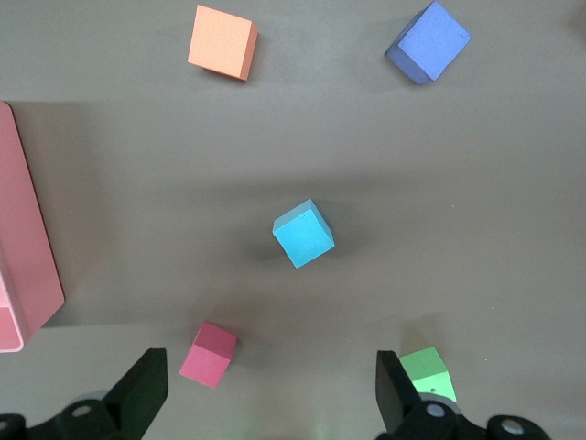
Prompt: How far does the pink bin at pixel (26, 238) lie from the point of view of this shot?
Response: About 18.5 in

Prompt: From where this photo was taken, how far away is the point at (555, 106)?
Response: About 18.3 in

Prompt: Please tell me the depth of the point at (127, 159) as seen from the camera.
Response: About 19.1 in

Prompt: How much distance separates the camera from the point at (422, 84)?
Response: About 18.0 in

